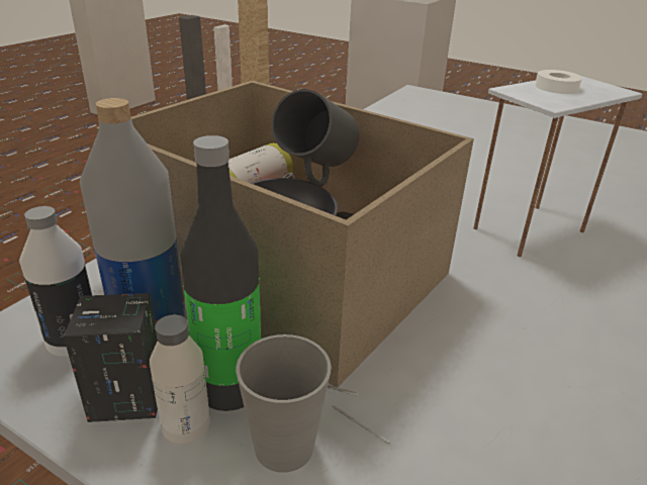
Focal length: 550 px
In this photo, of the spot at pixel x=643, y=172 and the spot at pixel x=292, y=202, the more distant one is the spot at pixel x=643, y=172.
In this photo, of the bottle at x=131, y=213 and the spot at pixel x=64, y=360, the more distant one is the spot at pixel x=64, y=360.
In this photo, of the spot at pixel x=178, y=310 and the spot at pixel x=308, y=416, the more distant one is the spot at pixel x=178, y=310.
In this photo, of the spot at pixel x=123, y=379 and the spot at pixel x=562, y=275, the more distant one is the spot at pixel x=562, y=275.
Seen from the camera, the box at x=113, y=356 lies at a depth of 0.549 metres.
The box at x=113, y=356 and the spot at pixel x=178, y=310 sit about 0.116 metres from each other.
